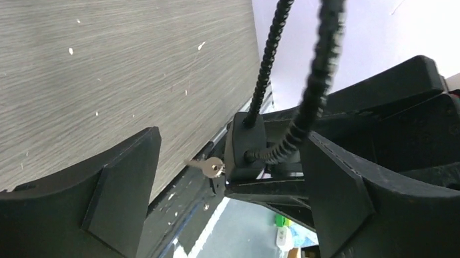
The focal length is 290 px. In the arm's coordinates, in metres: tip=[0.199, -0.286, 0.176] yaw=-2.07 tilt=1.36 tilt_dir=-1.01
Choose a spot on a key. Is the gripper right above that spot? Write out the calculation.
Key: at (211, 166)
Going straight down, the gripper lands at: (25, 136)
Error right in the picture ~ 0.222 m
Error up in the picture ~ -0.036 m
Picture right, in the arm's axes = (cos(yaw), sin(yaw)) = (cos(-2.07), sin(-2.07)) = (-0.479, -0.878)
Picture up, in the arm's axes = (-sin(yaw), cos(yaw)) = (0.878, -0.479)
Move = error right * picture right + error up * picture up = 0.222 * (-0.479, -0.878) + (-0.036) * (0.878, -0.479) = (-0.138, -0.178) m
Target = tip + move = (0.199, -0.286) + (-0.138, -0.178) = (0.061, -0.464) m
Distance to move = sqrt((-0.138)**2 + (-0.178)**2) = 0.225 m
Lined up (within 0.02 m)? 0.225 >= 0.02, so no
